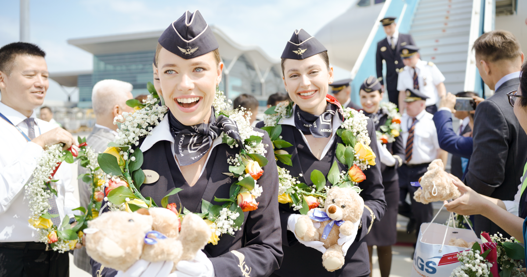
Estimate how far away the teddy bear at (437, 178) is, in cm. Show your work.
Endpoints: (432, 160), (455, 198)
True size: about 27.3 cm
Apparent size = sqrt((455 - 432)^2 + (198 - 160)^2) = 44 px
Focal length: about 320 px
Depth = focal length * true size / apparent size = 320 * 27.3 / 44 = 198.5 cm
